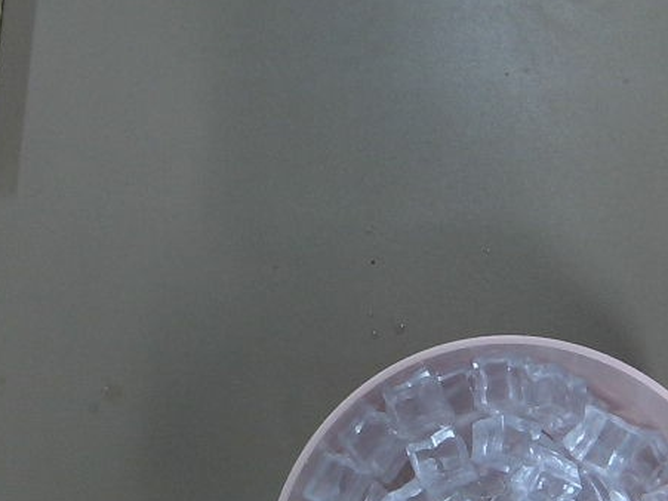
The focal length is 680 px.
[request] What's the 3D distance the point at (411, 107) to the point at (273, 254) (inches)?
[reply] 4.5
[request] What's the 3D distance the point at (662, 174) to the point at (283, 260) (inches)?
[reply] 8.5
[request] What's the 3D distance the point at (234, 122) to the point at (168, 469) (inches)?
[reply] 7.8
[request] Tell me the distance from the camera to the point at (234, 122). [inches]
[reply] 15.8
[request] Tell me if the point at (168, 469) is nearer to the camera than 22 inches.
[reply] Yes
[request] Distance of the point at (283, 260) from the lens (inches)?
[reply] 15.3
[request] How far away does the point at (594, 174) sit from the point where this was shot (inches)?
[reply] 14.7
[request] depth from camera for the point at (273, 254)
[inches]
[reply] 15.3
